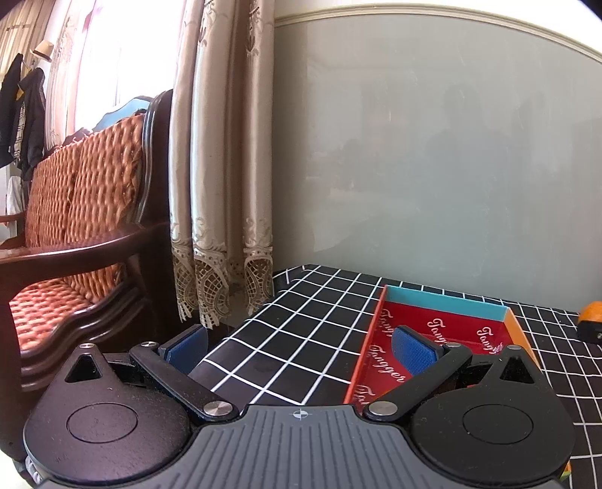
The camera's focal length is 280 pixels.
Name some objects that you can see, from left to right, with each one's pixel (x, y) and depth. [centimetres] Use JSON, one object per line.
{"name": "beige curtain", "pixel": [220, 148], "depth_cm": 46.4}
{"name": "red open box", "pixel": [486, 328], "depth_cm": 28.7}

